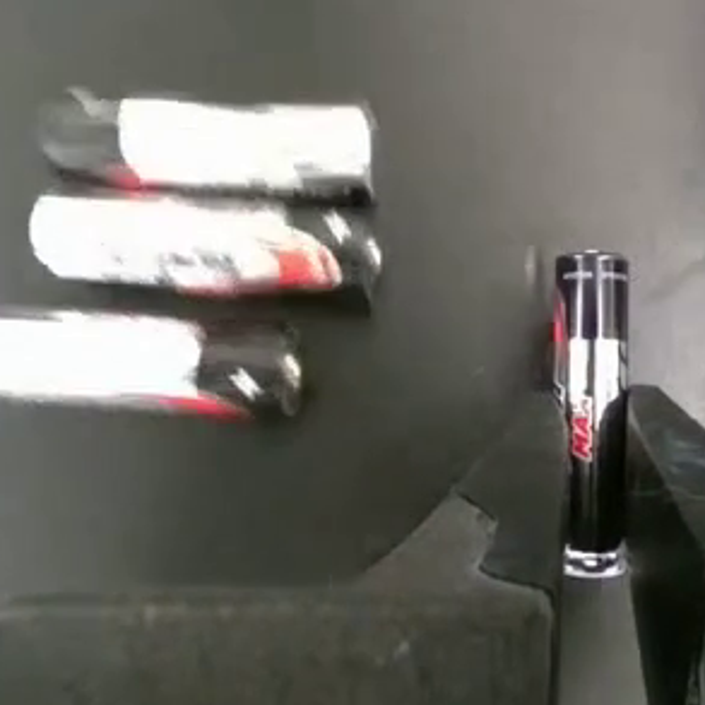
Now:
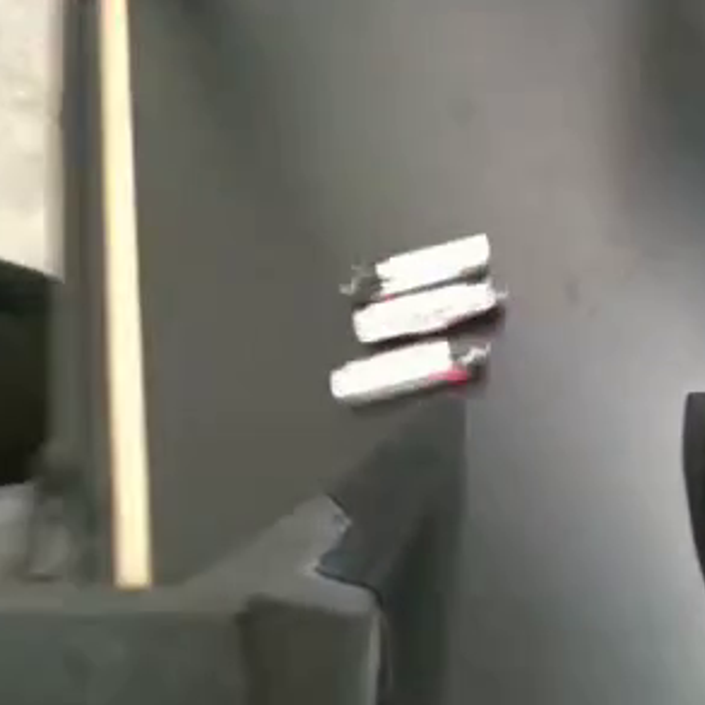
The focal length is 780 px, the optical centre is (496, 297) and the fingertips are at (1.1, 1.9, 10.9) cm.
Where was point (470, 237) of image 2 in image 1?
[328, 107]
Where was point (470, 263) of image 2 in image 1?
[324, 167]
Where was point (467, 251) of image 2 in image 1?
[320, 138]
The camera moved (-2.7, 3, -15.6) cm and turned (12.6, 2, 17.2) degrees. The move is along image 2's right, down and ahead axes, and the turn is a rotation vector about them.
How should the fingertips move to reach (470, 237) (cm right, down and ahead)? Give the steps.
Match in image 1: (328, 107)
Lens distortion: small
With the camera's turn undone = (328, 107) rotated by (-12.6, -2, -17.2) degrees = (281, 340)
Parallax in x = 281 - 470 = -189 px
Pixels from centre = 281 - 496 = -215 px
Depth = (focal length * move right - pixels from centre * move ahead) / parallax = (780 * (-2.7) - (-215) * (-15.6)) / (-189) = (-2106 - 3354) / (-189) = -5460 / (-189) = 28.9 cm
Right of the camera = (x - centre x) * depth / focal length = (470 - 496) * 28.9 / 780 = -1.0 cm
Down from the camera = (y - centre y) * depth / focal length = (237 - 297) * 28.9 / 780 = -2.2 cm
Offset = (right, down, depth) - fingertips = (-1.0, -2.2, 28.9) - (1.1, 1.9, 10.9) = (-2.1, -4.1, 18.0) cm
Between the fingers? no
